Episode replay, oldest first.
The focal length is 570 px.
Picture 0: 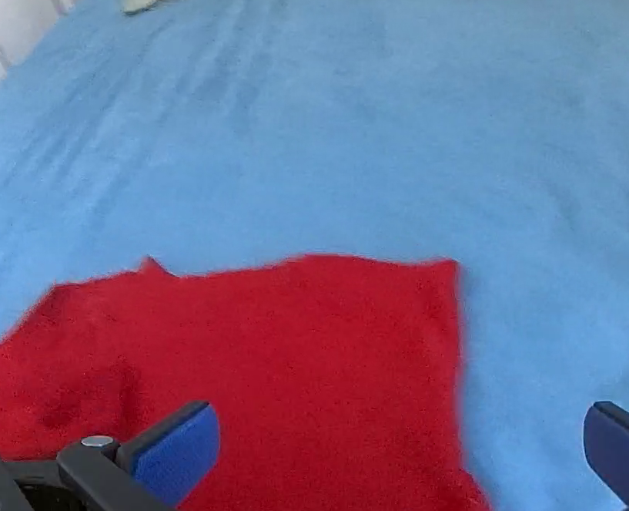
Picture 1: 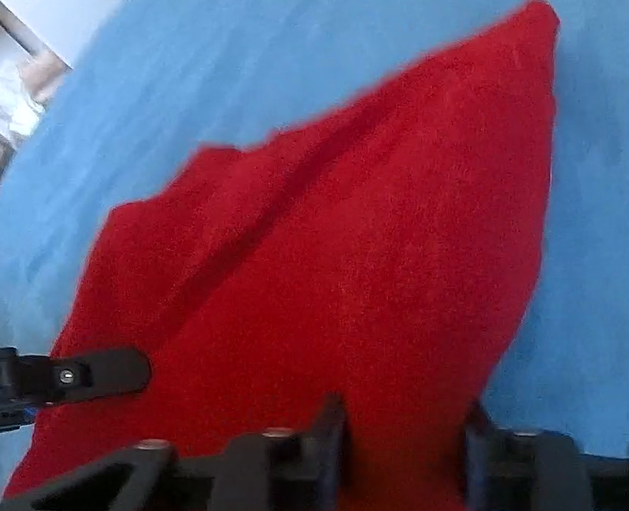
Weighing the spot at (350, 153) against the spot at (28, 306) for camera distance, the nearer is the spot at (350, 153).
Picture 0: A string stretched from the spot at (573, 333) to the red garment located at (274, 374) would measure 14.2 cm.
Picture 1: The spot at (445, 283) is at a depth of 12.5 cm.
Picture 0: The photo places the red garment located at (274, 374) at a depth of 27.0 cm.
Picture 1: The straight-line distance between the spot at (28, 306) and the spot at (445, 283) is 26.2 cm.
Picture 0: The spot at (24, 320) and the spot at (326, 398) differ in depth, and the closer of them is the spot at (326, 398).
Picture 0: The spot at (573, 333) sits 23.9 cm from the camera.
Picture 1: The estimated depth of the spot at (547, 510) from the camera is 6.6 cm.
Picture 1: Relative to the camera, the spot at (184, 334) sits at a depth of 19.4 cm.
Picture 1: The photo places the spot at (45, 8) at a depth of 79.8 cm.
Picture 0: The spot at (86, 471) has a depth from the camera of 8.3 cm.
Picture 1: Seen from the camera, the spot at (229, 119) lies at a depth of 29.1 cm.
